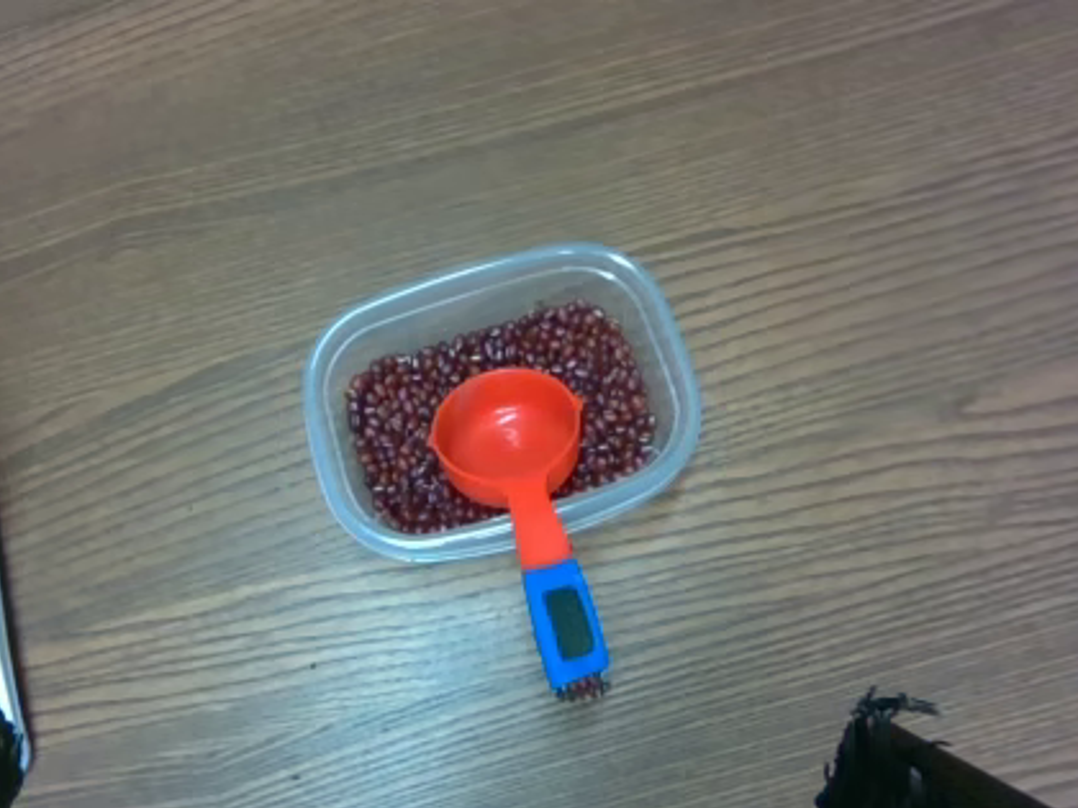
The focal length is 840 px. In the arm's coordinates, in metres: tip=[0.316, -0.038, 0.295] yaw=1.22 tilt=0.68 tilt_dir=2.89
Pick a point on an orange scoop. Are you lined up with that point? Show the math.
Orange scoop: pixel (504, 437)
Spot straight below the gripper: (483, 690)
Offset right in the image ≈ 0.011 m
Offset up in the image ≈ 0.114 m
Image right, in the arm's axes = (cos(yaw), sin(yaw)) = (cos(1.22), sin(1.22)) = (0.344, 0.939)
Image up, in the arm's axes = (-sin(yaw), cos(yaw)) = (-0.939, 0.344)
Move = offset right · image right + offset up · image up = 0.011 · (0.344, 0.939) + 0.114 · (-0.939, 0.344) = (-0.103, 0.050) m
Target = tip + move = (0.316, -0.038) + (-0.103, 0.050) = (0.213, 0.012) m
Distance to move = √((-0.103)² + 0.050²) = 0.114 m
Lined up (within 0.02 m)? 0.114 ≥ 0.02, so no
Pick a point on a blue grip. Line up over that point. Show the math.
Blue grip: pixel (555, 586)
Spot straight below the gripper: (483, 690)
Offset right in the image ≈ 0.028 m
Offset up in the image ≈ 0.040 m
Image right, in the arm's axes = (cos(yaw), sin(yaw)) = (cos(1.22), sin(1.22)) = (0.344, 0.939)
Image up, in the arm's axes = (-sin(yaw), cos(yaw)) = (-0.939, 0.344)
Move = offset right · image right + offset up · image up = 0.028 · (0.344, 0.939) + 0.040 · (-0.939, 0.344) = (-0.028, 0.040) m
Target = tip + move = (0.316, -0.038) + (-0.028, 0.040) = (0.288, 0.002) m
Distance to move = √((-0.028)² + 0.040²) = 0.049 m
Already lined up (within 0.02 m)? 0.049 ≥ 0.02, so no
